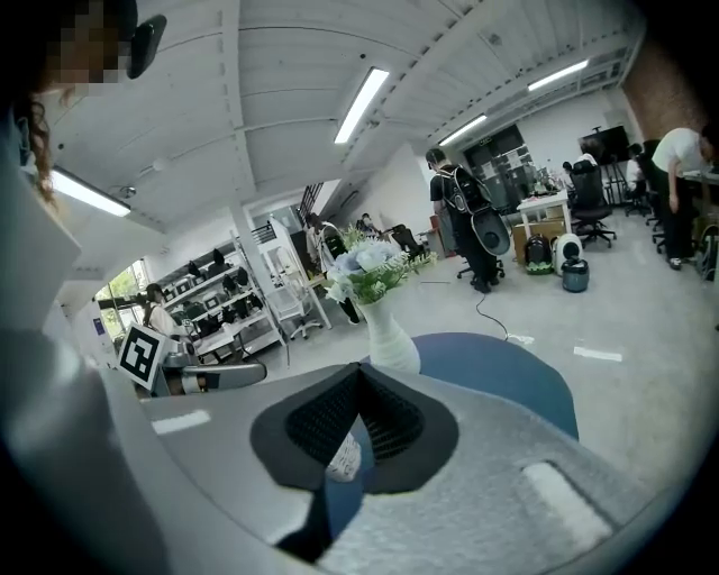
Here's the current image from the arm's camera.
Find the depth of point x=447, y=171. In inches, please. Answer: approximately 52.5 inches
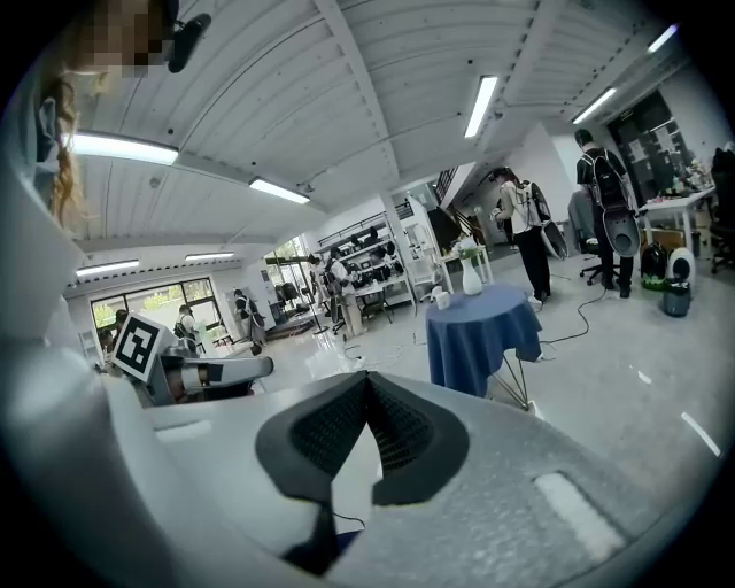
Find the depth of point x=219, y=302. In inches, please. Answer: approximately 160.5 inches
